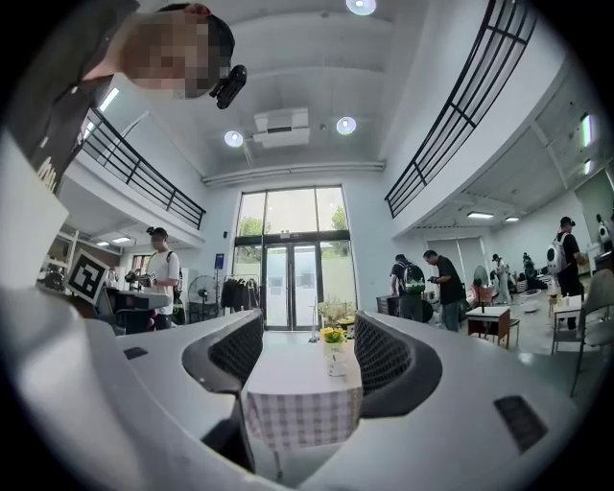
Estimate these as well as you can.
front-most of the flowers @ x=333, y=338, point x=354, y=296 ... The flowers @ x=333, y=338
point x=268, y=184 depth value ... 4.4 metres
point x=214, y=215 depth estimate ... 4.0 metres
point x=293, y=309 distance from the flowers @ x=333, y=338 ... 3.0 metres
